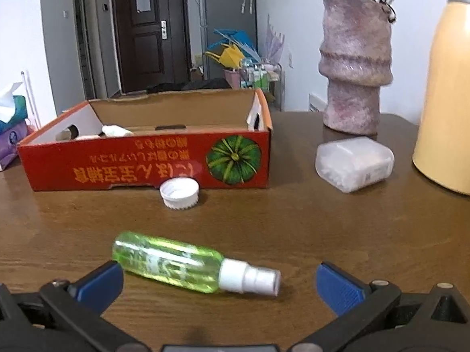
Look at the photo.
1. Asked to hand over the right-hand one of the two as seen in the picture, which would you give, the white cap @ <238, 277> or the flower vase? Format: JSON
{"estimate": "the flower vase"}
2. If the arm slides the flower vase to the left in the image, does that move it away from or toward the white cap @ <238, 277>? Format: JSON
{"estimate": "toward"}
3. Advising a photographer using on-camera flash on two matching objects: which risks being overexposed, the flower vase or the white cap @ <238, 277>? Format: JSON
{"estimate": "the white cap"}
